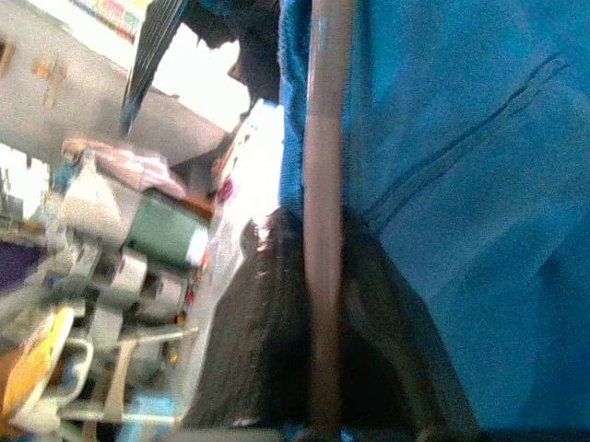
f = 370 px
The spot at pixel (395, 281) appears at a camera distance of 7 centimeters.
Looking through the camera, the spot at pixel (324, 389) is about 6 centimeters away.
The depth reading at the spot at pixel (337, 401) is 6 centimeters.
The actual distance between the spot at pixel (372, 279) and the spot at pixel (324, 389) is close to 2 centimeters.
